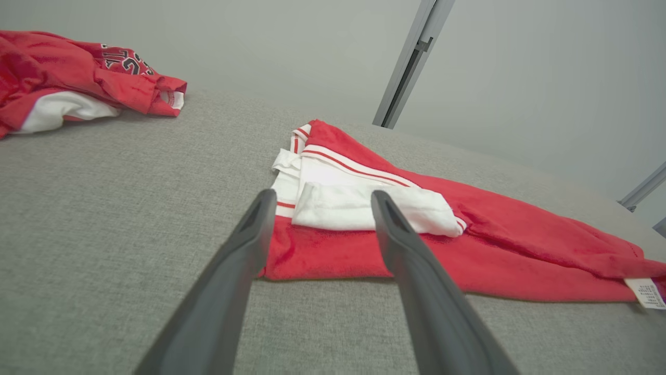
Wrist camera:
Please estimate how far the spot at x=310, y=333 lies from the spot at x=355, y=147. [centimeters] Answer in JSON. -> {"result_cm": 17.5}
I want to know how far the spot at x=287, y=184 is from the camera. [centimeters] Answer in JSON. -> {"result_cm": 21.9}
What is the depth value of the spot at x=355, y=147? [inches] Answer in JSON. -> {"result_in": 10.5}
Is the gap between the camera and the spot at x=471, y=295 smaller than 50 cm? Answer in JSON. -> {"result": true}
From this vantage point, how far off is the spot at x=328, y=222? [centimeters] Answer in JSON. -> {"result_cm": 18.0}
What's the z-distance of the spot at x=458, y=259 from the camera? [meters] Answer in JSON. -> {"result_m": 0.209}
